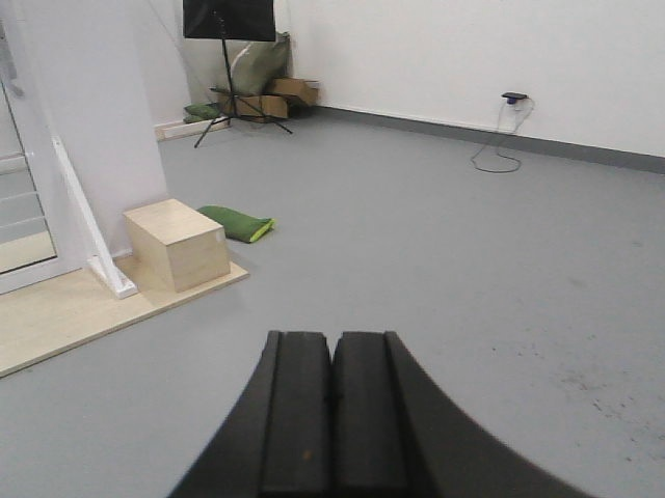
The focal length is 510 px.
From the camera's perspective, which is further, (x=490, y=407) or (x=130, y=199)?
(x=130, y=199)

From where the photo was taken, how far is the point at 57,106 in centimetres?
202.5

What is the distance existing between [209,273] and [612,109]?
7.989 ft

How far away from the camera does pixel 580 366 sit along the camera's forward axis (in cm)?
147.8

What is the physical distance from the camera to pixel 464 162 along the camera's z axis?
333.7cm

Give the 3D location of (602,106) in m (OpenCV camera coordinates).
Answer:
(1.553, -0.713, 3.003)

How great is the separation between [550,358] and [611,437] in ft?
0.999

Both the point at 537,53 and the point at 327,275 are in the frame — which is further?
the point at 537,53

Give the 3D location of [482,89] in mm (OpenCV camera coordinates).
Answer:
(1027, -962, 3555)

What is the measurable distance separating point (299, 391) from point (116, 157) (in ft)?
7.588

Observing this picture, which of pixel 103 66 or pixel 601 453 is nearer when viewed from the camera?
pixel 601 453

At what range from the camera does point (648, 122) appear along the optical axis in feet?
9.343

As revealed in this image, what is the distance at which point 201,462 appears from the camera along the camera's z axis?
9.2cm

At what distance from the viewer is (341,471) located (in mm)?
94

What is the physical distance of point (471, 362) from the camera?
1522 mm

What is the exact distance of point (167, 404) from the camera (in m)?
1.442

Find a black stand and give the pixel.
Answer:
(230, 21)

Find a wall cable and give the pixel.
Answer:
[498, 154]

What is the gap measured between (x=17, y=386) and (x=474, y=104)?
3.159 m
